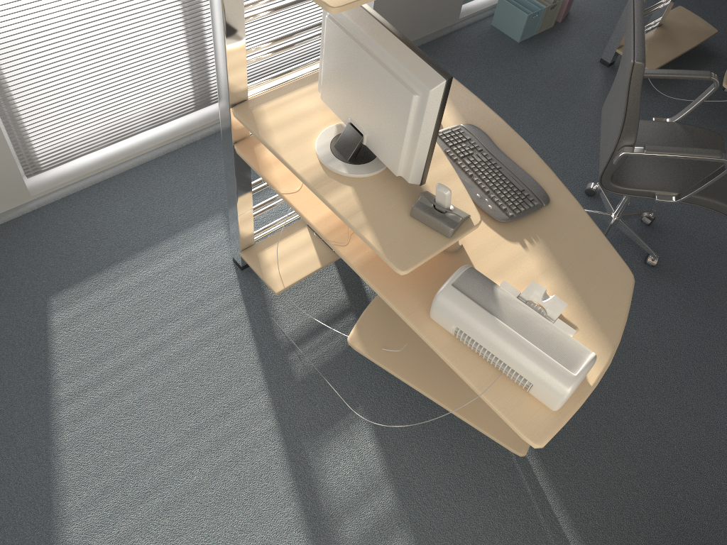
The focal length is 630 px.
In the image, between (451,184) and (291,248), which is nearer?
(451,184)

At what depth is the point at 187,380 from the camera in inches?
95.2

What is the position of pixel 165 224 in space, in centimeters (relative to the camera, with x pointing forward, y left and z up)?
(287, 90, 22)

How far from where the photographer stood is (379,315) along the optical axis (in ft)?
7.73

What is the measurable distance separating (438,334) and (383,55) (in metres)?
0.78

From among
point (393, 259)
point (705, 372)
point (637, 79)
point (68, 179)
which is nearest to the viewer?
point (393, 259)

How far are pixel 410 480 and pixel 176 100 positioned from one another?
2090 millimetres

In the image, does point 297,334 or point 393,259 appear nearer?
point 393,259

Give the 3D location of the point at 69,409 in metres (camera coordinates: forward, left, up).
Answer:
(2.30, 1.07, -0.50)

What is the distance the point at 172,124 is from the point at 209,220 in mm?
641

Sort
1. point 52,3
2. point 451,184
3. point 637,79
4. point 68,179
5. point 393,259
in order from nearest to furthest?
point 393,259 → point 451,184 → point 637,79 → point 52,3 → point 68,179

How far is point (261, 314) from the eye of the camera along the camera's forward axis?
2632 mm

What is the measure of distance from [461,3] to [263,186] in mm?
2285

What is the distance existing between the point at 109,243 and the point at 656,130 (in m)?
2.49

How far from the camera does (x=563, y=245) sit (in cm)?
206

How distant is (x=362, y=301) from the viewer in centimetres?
273

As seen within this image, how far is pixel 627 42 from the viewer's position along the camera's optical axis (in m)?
2.43

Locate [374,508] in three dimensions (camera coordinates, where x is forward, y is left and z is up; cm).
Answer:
(220, -4, -83)

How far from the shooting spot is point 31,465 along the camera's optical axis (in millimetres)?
2163

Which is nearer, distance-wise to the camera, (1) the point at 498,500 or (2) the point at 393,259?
(2) the point at 393,259

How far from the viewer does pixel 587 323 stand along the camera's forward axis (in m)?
1.87

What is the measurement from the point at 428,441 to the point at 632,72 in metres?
1.53

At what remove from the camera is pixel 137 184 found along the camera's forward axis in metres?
2.99
